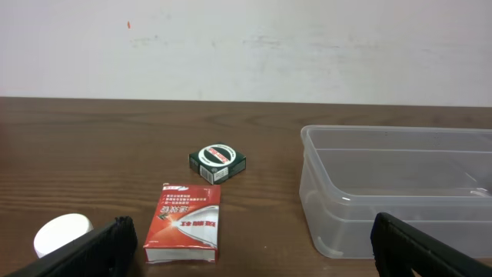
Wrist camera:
**Going by the image alone, is the container near (409, 172) on the right or the left of the dark green Zam-Buk box near (217, 162)?**
right

**depth check: moving the container near (409, 172) to the white round cap near (71, 225), does it go closer to the camera or farther from it?**
closer

**On which side of the white round cap near (71, 225) do the gripper's jaws appear in the photo, left or right?**
right

**Against the dark green Zam-Buk box near (217, 162), is the white round cap near (71, 225) nearer to or farther from the camera? Reply closer or farther.**
closer

**Looking at the frame, which way is the white round cap near (71, 225) from the container near (409, 172), up or down?**
down

